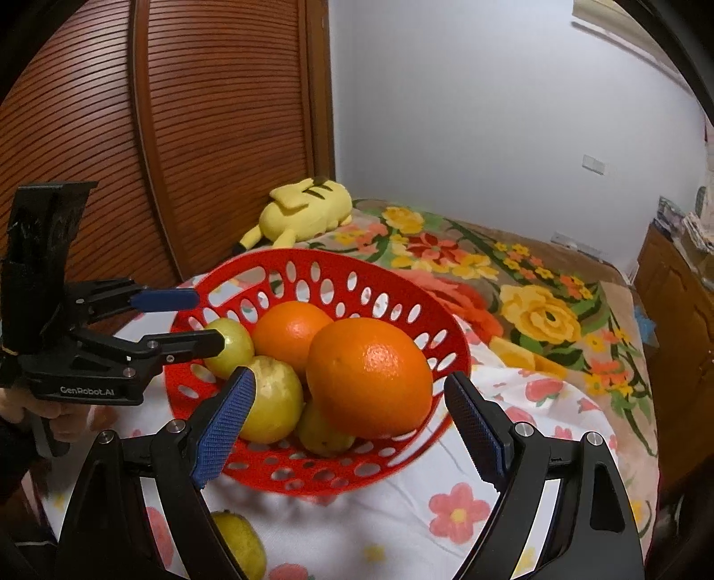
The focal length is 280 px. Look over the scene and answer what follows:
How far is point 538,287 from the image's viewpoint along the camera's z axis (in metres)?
0.812

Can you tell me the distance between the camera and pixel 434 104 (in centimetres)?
144.9

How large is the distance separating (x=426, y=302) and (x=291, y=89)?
1.069 meters

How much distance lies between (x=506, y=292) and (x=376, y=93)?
1.670 meters

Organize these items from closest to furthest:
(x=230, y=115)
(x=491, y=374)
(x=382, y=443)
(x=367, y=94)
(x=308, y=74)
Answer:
(x=382, y=443)
(x=491, y=374)
(x=230, y=115)
(x=308, y=74)
(x=367, y=94)

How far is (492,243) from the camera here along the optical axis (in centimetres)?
103.1

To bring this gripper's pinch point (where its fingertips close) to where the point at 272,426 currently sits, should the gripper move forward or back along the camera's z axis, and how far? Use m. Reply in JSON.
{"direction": "forward", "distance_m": 0.043}

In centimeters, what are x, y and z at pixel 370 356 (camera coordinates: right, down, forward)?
(1.1, 3.5, 15.3)

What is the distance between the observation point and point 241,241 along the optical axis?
0.917 m

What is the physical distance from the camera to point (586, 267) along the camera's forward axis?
0.868m

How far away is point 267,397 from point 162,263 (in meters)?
0.791

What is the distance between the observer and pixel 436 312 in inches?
8.96

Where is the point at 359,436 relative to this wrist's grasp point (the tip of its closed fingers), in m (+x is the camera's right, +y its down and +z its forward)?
(0.005, 0.053, 0.030)

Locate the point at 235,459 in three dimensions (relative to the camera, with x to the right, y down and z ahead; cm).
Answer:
(-7.7, 11.1, 14.9)

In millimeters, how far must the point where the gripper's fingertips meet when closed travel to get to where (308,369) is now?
54

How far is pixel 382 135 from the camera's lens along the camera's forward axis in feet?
5.828

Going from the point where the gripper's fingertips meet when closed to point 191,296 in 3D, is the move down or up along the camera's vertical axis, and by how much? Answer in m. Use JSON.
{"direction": "up", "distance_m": 0.036}

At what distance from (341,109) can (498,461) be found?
7.497ft

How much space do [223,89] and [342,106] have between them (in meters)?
1.444

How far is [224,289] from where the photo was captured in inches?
15.63

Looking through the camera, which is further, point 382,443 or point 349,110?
point 349,110

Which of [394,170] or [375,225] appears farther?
[394,170]

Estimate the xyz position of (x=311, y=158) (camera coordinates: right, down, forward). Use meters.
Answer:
(-0.170, -0.602, 1.095)

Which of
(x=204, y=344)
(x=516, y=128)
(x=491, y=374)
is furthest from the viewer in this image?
(x=516, y=128)

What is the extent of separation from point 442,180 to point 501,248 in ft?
3.233

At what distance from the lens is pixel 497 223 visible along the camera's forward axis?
5.670ft

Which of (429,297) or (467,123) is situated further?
(467,123)
